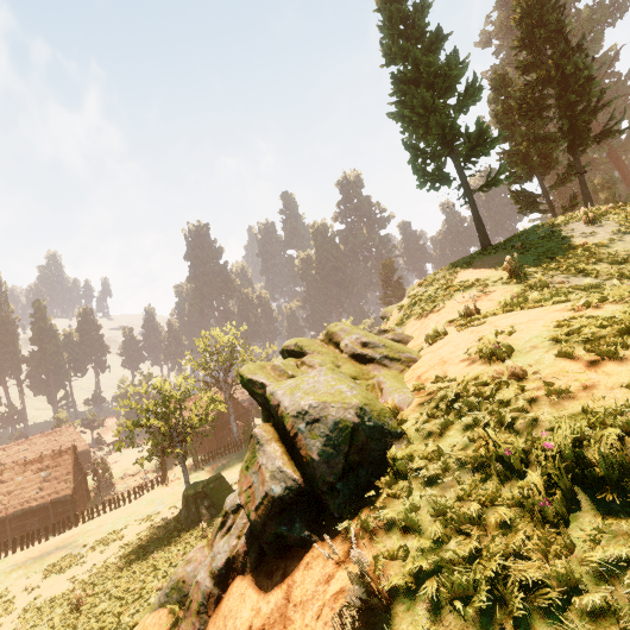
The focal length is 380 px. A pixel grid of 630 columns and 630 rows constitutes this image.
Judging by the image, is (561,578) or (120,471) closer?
(561,578)

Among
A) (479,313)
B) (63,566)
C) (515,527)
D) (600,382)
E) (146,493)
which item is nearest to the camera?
(515,527)

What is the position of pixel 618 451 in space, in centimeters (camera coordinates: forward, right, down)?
(388, 286, 128)

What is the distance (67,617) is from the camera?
18.5m

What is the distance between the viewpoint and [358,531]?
4.81 meters

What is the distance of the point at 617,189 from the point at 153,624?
59505 mm

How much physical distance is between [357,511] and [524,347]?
11.7 feet

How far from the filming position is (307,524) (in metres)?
5.28

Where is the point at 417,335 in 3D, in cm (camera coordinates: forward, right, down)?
(1306, 338, 67)

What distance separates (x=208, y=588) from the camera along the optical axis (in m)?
6.45

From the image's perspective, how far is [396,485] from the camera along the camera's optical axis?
503cm

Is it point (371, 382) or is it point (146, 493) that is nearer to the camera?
point (371, 382)

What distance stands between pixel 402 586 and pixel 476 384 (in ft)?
9.42

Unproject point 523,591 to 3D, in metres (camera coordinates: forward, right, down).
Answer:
(3.34, 1.68, 2.24)

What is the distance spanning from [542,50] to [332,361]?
90.7 feet

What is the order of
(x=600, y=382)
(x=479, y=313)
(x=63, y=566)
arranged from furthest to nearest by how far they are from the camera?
(x=63, y=566)
(x=479, y=313)
(x=600, y=382)

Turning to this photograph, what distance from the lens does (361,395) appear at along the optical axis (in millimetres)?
5831

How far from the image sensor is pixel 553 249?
1570cm

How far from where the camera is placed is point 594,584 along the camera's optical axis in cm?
316

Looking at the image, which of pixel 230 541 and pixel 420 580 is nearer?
pixel 420 580

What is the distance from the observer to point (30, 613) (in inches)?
875

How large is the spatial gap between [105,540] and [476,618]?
35.4m

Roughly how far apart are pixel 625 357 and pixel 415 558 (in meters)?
3.51
